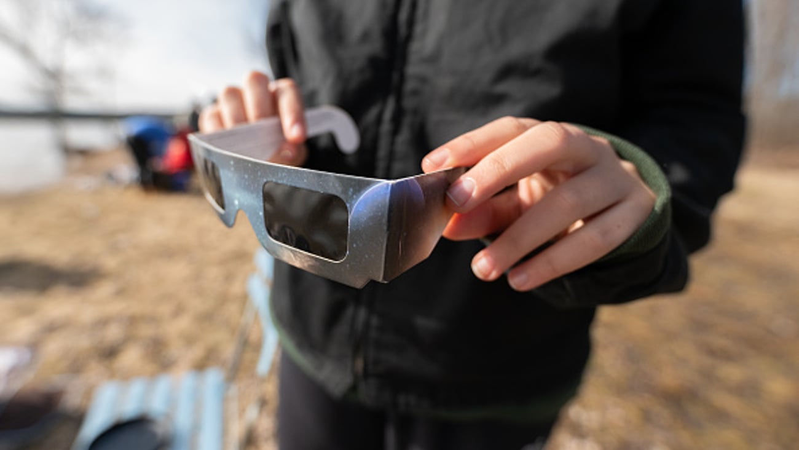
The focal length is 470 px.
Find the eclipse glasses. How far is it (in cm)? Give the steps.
Location: (322, 202)
Edge pixels: (193, 157), (436, 243)
Apparent span = sqrt((436 - 193)^2 + (243 - 157)^2) = 258 px
Actual span ≈ 12.6 cm
Distance = focal length * actual span / apparent span = 470 * 12.6 / 258 = 23.0 cm
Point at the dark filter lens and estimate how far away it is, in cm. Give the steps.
Location: (306, 220)
Edge pixels: (263, 196), (346, 241)
Apparent span = sqrt((346 - 263)^2 + (241 - 196)^2) = 94 px
Actual span ≈ 4.6 cm
Distance = focal length * actual span / apparent span = 470 * 4.6 / 94 = 23.0 cm
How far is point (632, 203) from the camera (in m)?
0.268
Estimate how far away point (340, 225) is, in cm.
22.1
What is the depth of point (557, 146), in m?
0.242
